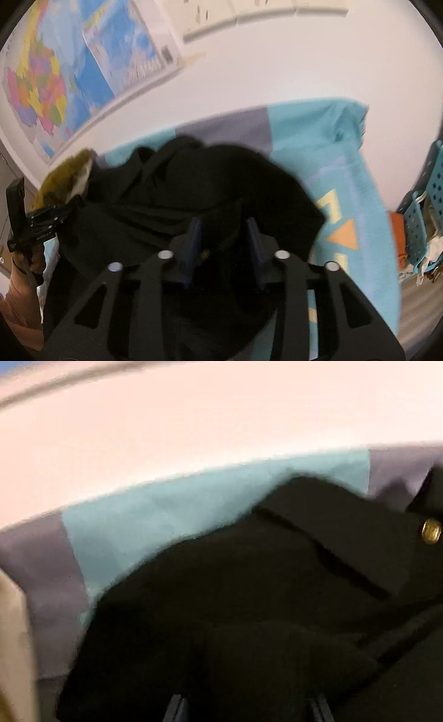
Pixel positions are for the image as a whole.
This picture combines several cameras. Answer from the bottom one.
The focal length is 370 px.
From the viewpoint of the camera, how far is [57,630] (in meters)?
0.217

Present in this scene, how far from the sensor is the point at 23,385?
0.197 m

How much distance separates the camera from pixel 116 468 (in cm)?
25.1

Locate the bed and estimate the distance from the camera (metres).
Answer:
(133,522), 0.258 metres

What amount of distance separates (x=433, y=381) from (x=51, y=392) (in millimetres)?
306

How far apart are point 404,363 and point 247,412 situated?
0.144 meters

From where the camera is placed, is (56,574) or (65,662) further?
(56,574)

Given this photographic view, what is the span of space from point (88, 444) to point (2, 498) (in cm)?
7.4

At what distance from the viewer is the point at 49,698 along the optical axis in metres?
0.181

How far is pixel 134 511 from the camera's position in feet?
0.844

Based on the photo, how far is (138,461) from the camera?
25.3 cm

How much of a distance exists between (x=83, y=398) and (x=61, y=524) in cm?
8.8

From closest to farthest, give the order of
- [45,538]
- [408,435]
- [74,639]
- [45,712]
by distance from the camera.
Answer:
[45,712] < [74,639] < [45,538] < [408,435]

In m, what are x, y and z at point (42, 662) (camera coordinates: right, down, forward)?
(-0.110, 0.069, 0.199)

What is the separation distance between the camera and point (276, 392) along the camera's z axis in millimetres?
252

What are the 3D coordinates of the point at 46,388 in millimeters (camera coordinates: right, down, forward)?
(-111, -101, 204)

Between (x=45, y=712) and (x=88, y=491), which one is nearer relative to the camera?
(x=45, y=712)

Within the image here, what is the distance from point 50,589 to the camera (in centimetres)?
24.5
